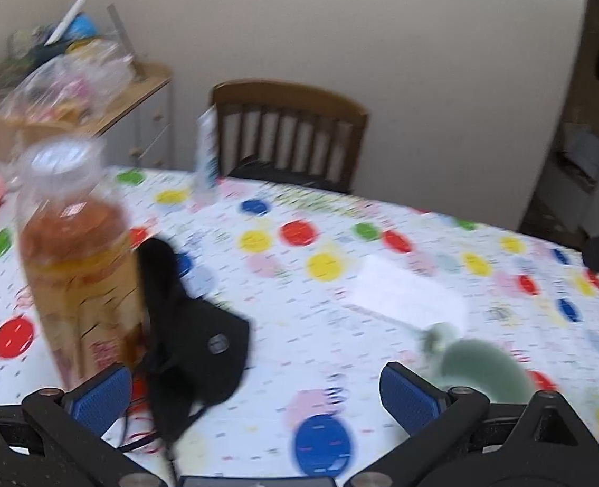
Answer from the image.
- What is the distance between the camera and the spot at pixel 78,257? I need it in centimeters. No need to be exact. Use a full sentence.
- From the lens, the spot at pixel 78,257 is about 17 cm away.
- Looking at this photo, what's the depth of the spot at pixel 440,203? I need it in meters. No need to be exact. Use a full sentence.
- The spot at pixel 440,203 sits 1.33 m from the camera.
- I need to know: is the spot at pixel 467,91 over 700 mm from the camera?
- Yes
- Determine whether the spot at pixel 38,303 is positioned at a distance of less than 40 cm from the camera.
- Yes
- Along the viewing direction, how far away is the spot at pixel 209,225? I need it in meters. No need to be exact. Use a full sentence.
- The estimated depth of the spot at pixel 209,225 from the camera is 0.47 m.
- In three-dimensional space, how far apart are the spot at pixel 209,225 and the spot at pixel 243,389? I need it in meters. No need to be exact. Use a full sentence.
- The actual distance between the spot at pixel 209,225 and the spot at pixel 243,389 is close to 0.23 m.
